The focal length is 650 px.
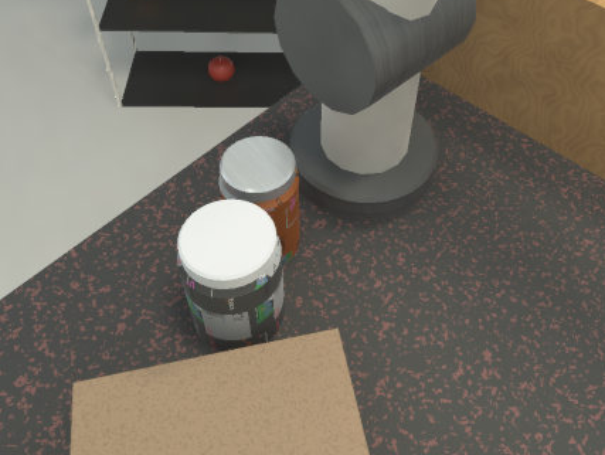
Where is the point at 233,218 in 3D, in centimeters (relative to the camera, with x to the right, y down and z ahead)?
(-4.7, -0.7, 45.4)

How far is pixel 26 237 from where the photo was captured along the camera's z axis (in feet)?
5.55

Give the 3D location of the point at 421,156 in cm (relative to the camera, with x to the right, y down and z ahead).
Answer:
(11.0, -6.6, 58.5)

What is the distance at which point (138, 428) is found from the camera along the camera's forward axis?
445 mm

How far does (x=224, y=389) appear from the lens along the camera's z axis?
0.46m

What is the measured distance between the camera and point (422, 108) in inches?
26.41

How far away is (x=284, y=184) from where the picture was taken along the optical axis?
0.48m

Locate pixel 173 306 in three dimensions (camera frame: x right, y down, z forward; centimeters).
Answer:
(-10.2, 6.1, 54.2)

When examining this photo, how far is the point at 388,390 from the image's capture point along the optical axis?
0.50 metres

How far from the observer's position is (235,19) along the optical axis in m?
1.75

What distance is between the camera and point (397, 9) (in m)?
0.42

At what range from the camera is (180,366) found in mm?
468
